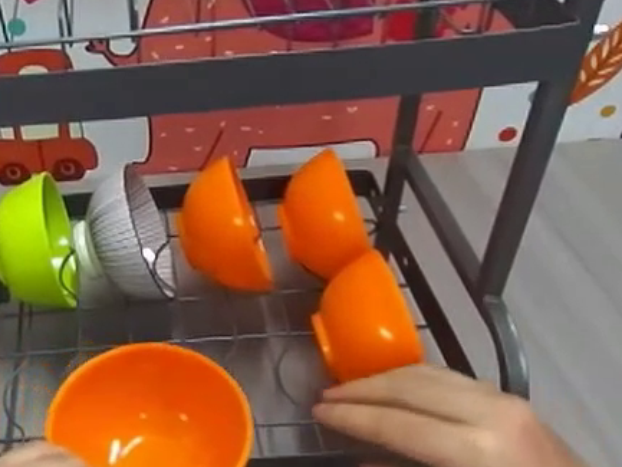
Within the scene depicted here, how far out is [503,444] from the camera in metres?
0.385

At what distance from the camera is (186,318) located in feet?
2.179

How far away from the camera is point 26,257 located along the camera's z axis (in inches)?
20.97

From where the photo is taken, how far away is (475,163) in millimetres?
890

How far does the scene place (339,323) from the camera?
1.737ft

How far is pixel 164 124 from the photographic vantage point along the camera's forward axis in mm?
811

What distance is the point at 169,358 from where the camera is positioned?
1.478ft

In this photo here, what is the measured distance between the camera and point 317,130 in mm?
862
